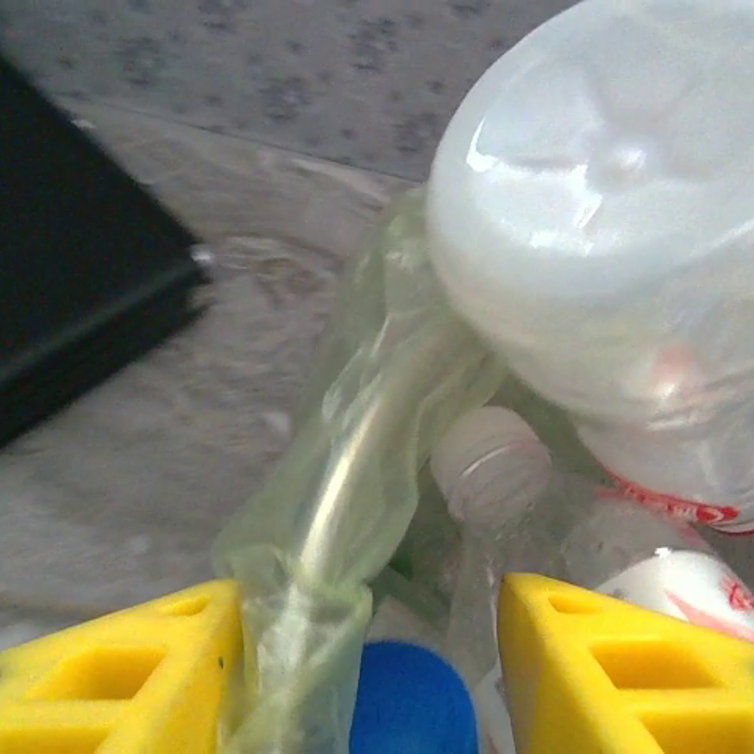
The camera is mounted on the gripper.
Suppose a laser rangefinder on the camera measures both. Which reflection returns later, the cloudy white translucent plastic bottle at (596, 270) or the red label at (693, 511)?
The red label
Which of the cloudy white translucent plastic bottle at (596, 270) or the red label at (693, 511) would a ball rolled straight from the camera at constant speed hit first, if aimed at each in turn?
The cloudy white translucent plastic bottle
